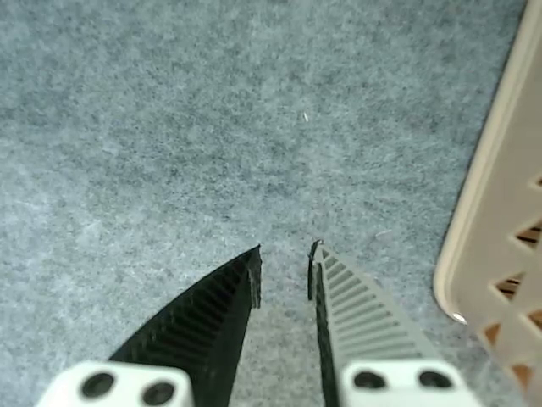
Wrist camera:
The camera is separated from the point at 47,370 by 15.2 centimeters.
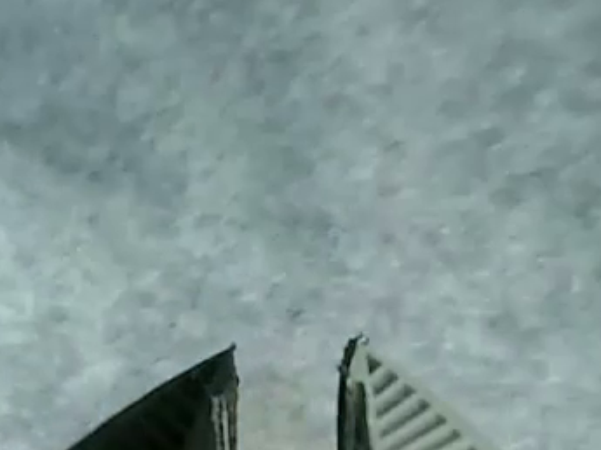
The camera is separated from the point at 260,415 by 14.3 centimeters.
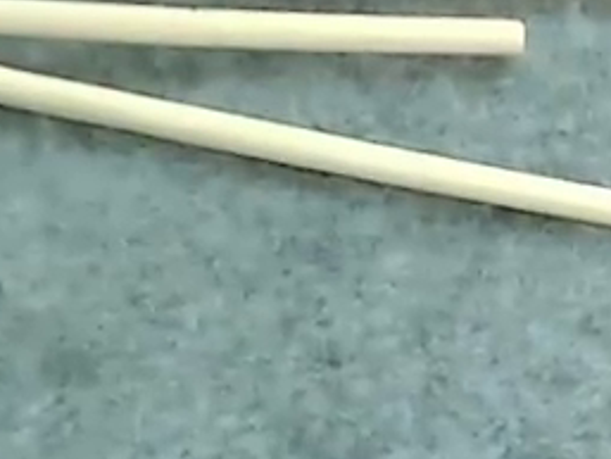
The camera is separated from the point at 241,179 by 17.0 centimeters.
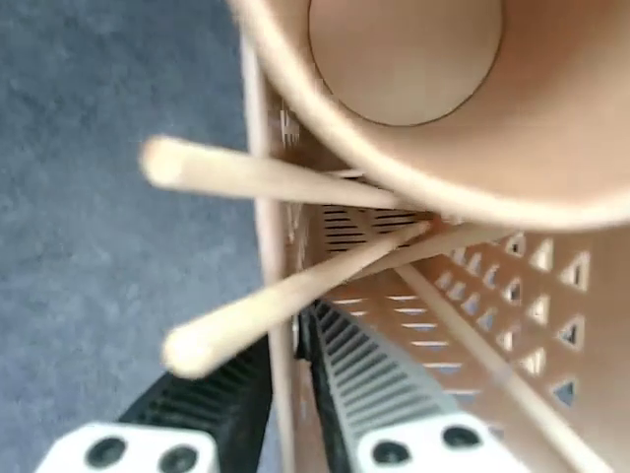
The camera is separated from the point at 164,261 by 23.7 centimeters.
